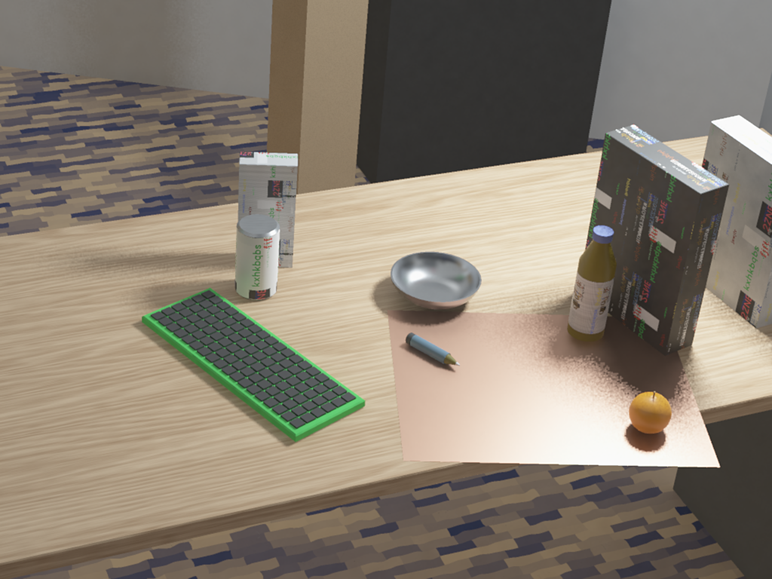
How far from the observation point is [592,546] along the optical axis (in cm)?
338.2

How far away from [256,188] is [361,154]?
7.459ft

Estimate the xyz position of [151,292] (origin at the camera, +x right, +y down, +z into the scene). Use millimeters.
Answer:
(-364, 4, 2399)

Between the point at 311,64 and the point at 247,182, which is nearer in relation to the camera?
the point at 247,182

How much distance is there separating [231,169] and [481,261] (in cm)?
220.3

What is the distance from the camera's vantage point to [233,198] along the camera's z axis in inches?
176.94

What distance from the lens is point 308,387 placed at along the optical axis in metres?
2.20

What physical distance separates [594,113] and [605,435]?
2.87 meters

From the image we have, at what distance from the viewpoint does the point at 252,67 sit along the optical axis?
196.14 inches

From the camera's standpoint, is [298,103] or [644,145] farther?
[298,103]

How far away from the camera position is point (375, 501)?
345.0 centimetres

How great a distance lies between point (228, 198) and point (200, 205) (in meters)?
0.09

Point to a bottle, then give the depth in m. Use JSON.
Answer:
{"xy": [592, 287], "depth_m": 2.322}

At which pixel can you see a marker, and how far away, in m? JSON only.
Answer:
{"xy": [430, 349], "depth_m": 2.302}

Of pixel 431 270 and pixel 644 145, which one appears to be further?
pixel 431 270

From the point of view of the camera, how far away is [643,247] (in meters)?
2.33

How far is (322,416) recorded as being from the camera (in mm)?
2153

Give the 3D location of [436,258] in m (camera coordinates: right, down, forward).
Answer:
(0.082, -0.049, 2.490)

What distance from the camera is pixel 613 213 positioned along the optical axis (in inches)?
93.32
